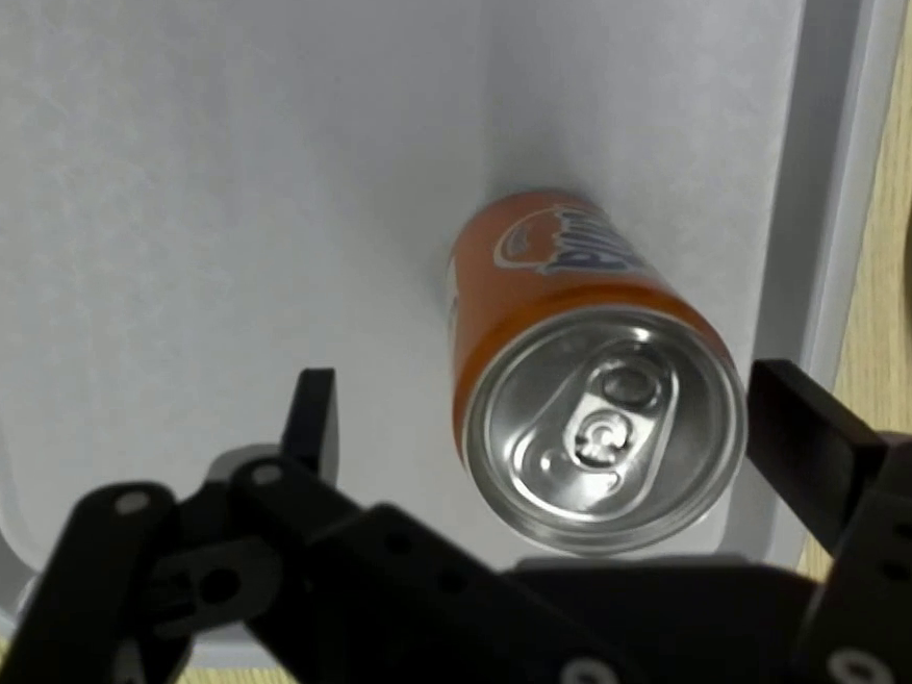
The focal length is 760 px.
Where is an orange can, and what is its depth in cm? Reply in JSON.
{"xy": [598, 394], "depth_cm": 14.2}
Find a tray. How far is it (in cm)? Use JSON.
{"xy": [163, 144], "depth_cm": 23.4}
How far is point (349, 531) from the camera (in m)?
0.093
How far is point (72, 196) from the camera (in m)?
0.240
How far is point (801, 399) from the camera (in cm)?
13.6
